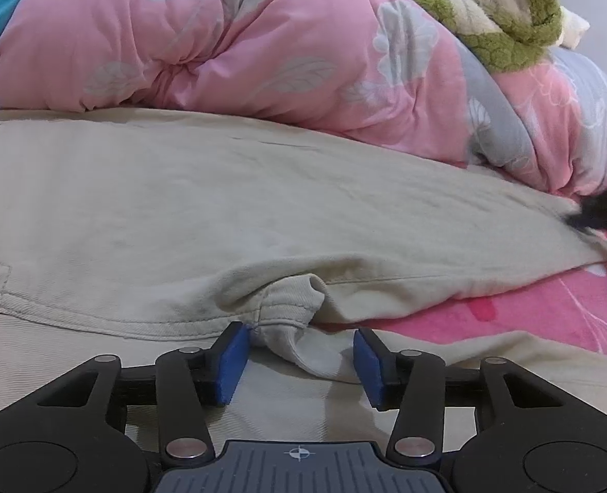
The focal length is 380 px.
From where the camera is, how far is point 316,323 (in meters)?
0.164

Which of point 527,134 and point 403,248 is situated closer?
point 403,248

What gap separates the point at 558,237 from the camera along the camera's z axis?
40.3cm

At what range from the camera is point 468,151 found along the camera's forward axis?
1.565ft

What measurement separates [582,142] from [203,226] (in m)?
0.624

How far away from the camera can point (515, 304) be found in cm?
26.1

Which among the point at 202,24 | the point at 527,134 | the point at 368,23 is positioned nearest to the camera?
the point at 202,24

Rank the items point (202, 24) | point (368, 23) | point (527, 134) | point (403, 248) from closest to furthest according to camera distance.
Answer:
point (403, 248) < point (202, 24) < point (368, 23) < point (527, 134)

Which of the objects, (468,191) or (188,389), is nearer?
(188,389)

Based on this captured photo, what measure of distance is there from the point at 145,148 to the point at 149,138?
0.066 feet

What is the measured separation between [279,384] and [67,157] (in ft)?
0.657

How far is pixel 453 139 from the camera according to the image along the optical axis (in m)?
0.453

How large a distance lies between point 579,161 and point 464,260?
1.561 feet

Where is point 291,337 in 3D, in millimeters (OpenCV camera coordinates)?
(-4, 34, 144)

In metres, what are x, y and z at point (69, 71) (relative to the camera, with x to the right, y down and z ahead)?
(-0.193, -0.145, 0.253)

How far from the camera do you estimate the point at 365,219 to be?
283 mm

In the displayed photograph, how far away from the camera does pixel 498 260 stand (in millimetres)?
297

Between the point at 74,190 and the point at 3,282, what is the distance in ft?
0.266

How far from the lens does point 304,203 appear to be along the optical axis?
26.9 centimetres

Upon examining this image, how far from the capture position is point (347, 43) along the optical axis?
34.4cm

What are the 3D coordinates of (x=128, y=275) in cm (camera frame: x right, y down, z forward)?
(-7.6, 1.2, 15.5)

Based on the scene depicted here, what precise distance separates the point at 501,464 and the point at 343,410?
0.284 feet

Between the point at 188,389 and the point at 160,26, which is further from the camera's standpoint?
the point at 160,26
